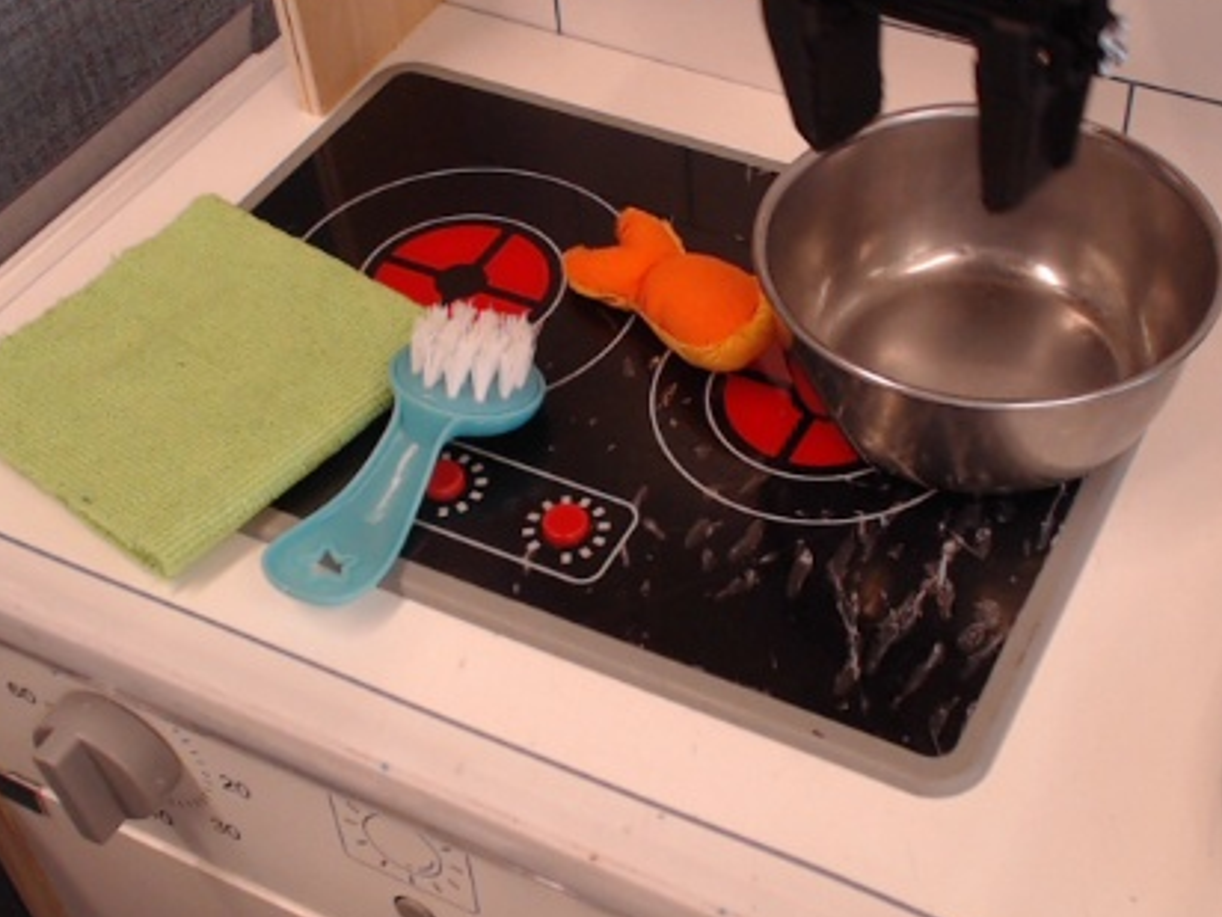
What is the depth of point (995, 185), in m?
0.413
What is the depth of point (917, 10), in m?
0.413
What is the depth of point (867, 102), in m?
0.460
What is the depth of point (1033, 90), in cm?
39.1
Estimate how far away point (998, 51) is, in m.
0.389
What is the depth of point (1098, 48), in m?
0.387
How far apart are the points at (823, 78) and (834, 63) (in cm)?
0.5
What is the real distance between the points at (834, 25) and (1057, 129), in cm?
6.5
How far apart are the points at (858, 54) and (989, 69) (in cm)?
6.4
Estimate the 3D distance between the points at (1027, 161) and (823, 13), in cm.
6.7
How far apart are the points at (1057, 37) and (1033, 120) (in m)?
0.019
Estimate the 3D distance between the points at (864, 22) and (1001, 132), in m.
0.064
